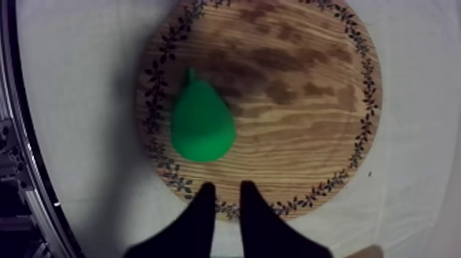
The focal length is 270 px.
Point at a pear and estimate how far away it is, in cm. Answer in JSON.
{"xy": [201, 123], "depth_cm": 23.7}
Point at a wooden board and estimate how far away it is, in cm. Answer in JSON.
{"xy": [302, 103], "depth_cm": 30.5}
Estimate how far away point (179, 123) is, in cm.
23.9
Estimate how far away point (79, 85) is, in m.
0.246
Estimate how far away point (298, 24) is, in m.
0.278
